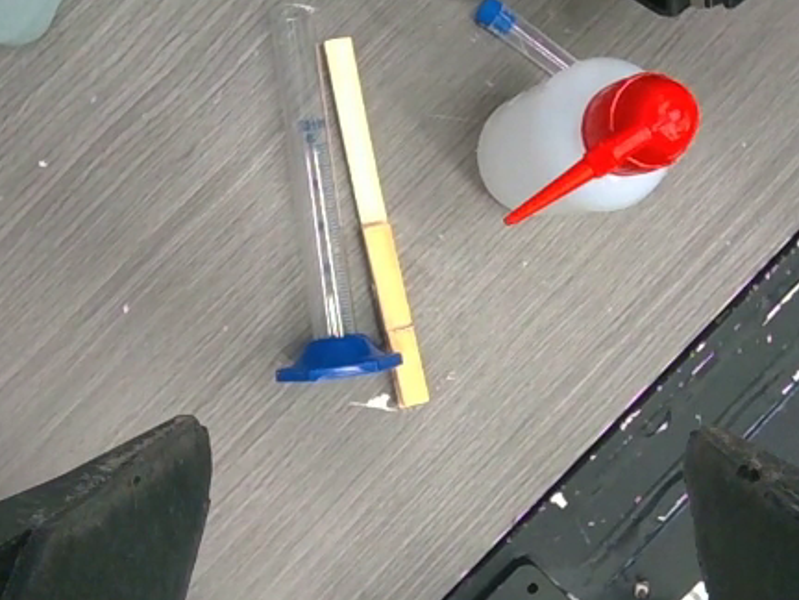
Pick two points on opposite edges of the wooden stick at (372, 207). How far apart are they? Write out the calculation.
Physical size ≈ 17.3 cm
Edge pixels: (336, 40), (415, 404)
Apparent size = √((415 − 336)² + (404 − 40)²) = 372 px
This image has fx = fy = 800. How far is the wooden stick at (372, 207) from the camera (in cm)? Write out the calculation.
Depth = focal length × physical size / apparent size = 800 × 17.3 / 372 = 37.2 cm
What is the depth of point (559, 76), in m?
0.308
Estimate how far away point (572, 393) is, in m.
0.424
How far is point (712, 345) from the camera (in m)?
0.438
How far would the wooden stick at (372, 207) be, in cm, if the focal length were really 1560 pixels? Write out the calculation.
Depth = focal length × physical size / apparent size = 1560 × 17.3 / 372 = 72.5 cm
